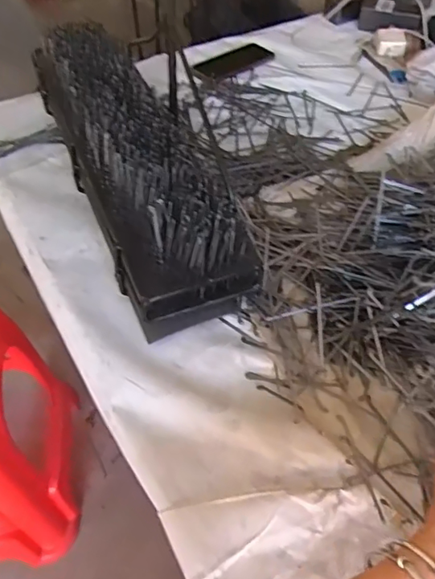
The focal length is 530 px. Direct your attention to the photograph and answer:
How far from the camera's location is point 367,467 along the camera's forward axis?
50.9 cm

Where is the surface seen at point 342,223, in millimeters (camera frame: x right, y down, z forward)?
(169, -89, 709)

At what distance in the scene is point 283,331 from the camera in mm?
598

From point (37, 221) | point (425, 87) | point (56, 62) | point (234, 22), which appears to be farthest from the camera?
point (234, 22)

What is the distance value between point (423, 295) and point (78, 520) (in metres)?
0.829

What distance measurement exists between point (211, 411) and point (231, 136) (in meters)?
0.511

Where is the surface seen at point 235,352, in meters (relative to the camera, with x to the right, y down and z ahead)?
(0.022, 0.072, 0.605)

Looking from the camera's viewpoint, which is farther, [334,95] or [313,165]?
[334,95]

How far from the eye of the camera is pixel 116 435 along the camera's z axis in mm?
558

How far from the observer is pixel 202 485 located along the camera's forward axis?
1.672 ft

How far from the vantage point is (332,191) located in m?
0.766

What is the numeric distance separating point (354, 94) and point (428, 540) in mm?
812

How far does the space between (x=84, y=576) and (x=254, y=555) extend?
0.713 m

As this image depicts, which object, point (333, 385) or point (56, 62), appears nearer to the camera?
point (333, 385)

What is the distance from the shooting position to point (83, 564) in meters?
1.036

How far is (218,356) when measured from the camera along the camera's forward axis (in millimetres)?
602

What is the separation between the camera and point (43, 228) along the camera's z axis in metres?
0.713

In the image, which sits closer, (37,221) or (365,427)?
(365,427)

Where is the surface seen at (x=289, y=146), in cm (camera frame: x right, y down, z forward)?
(11.6, -23.1, 85.0)

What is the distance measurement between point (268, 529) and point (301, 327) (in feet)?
0.744

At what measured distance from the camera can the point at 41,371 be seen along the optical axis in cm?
103.7

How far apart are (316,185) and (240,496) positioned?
1.497 feet

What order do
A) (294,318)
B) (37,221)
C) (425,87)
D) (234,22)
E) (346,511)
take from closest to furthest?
(346,511)
(294,318)
(37,221)
(425,87)
(234,22)
